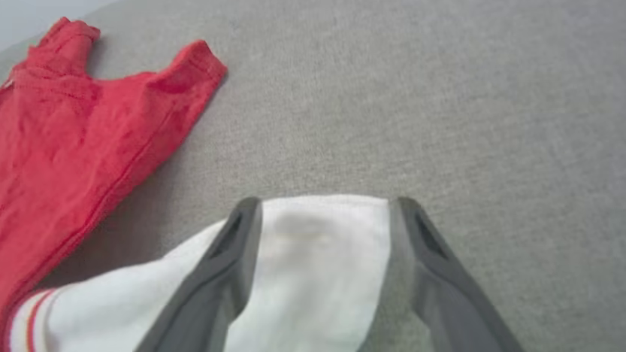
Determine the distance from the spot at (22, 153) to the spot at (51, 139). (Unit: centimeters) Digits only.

1.8

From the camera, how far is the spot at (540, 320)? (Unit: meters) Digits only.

0.122

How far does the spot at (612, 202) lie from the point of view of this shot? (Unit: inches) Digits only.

5.3

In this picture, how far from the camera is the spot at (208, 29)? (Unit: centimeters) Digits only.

28.7

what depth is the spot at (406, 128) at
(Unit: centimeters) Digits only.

17.7

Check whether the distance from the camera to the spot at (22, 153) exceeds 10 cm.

yes

